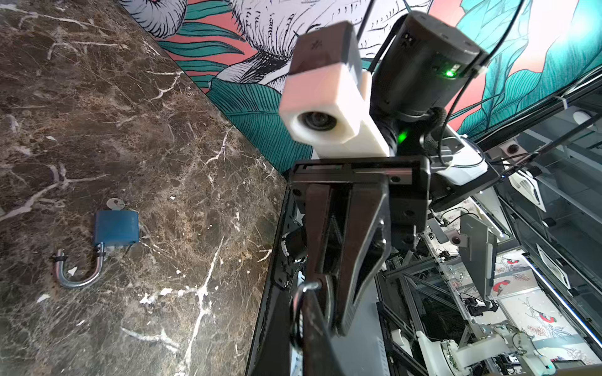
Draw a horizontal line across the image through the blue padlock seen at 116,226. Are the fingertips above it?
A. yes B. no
B.
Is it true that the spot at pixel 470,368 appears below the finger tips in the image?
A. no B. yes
B.
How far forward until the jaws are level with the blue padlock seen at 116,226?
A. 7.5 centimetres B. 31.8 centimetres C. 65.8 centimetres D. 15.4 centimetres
D.
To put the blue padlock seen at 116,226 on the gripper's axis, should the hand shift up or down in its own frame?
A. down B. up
A.
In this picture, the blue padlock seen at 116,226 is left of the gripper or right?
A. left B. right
A.
